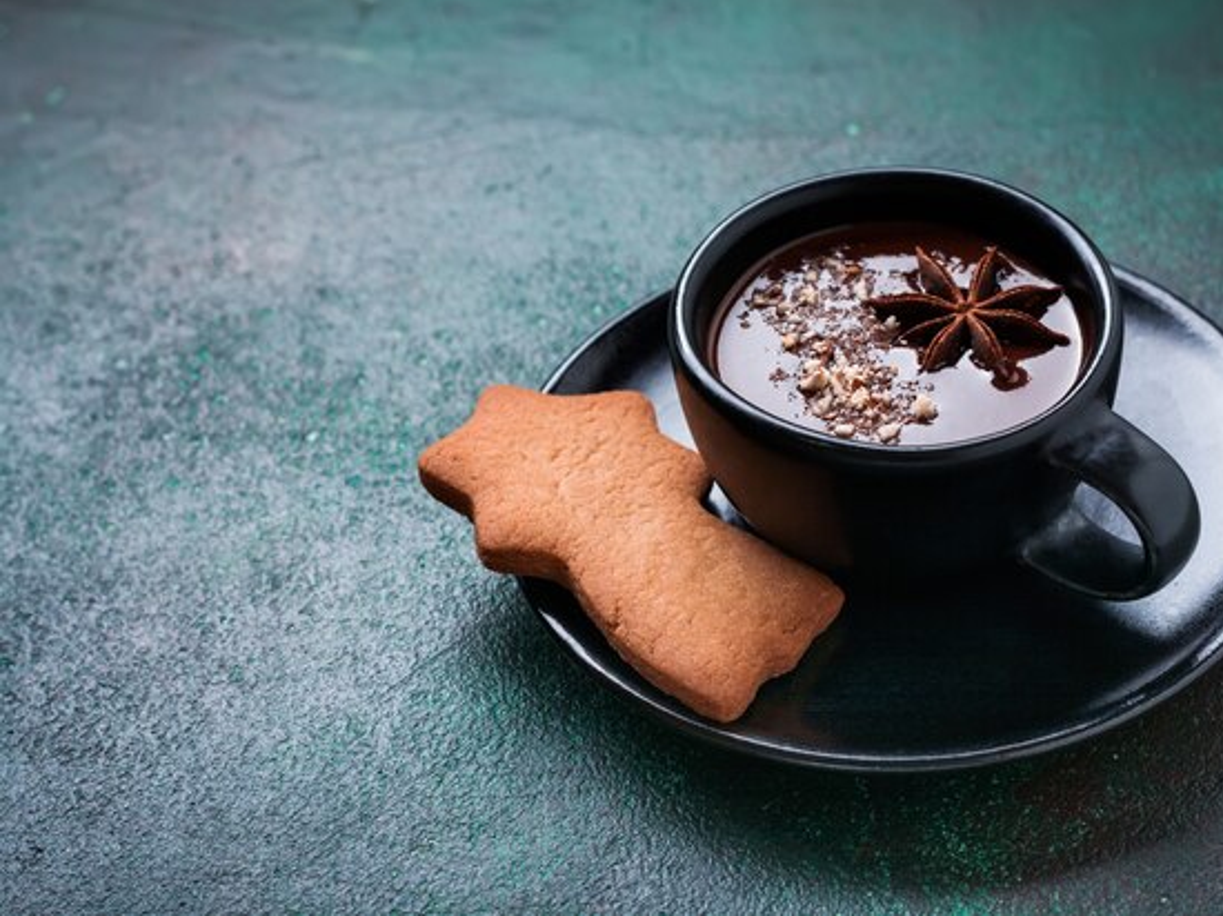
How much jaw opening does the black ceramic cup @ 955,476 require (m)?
I'd say 0.075 m.
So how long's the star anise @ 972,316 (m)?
It comes to about 0.038 m.
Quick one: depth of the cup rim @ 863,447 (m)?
The cup rim @ 863,447 sits about 0.412 m away.
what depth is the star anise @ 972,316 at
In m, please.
0.444 m or so.
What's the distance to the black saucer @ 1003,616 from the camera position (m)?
About 0.443 m from the camera.
